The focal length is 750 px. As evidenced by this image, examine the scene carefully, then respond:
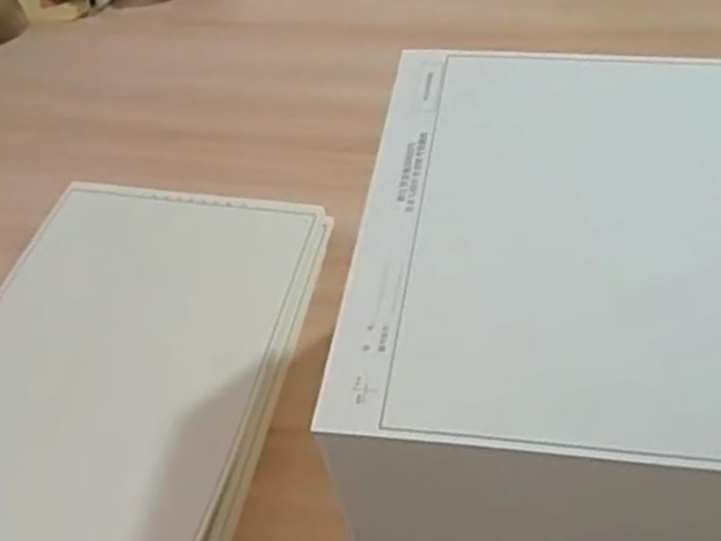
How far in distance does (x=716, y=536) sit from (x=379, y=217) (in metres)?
0.303

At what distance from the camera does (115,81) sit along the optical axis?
0.873 metres

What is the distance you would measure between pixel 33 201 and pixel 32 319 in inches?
6.15

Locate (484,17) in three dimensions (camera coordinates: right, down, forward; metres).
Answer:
(0.144, -0.294, 0.818)

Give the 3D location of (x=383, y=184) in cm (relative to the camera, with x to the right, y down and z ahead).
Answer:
(1.4, -5.1, 42.1)

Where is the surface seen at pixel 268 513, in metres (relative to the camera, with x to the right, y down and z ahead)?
(-0.060, 0.164, 0.578)

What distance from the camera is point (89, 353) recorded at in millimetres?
729

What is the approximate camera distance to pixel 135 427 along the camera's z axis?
73.8cm

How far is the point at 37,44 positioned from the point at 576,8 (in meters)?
0.654

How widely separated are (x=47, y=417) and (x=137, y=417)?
75 mm

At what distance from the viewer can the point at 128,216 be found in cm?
74.9

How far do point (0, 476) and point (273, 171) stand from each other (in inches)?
13.37

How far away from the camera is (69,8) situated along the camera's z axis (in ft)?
3.139

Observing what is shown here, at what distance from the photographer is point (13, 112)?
34.36 inches

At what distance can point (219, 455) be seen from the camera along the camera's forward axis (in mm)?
585

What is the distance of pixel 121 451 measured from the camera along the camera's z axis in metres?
0.730

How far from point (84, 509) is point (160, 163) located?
1.068 feet

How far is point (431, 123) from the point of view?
0.441 m
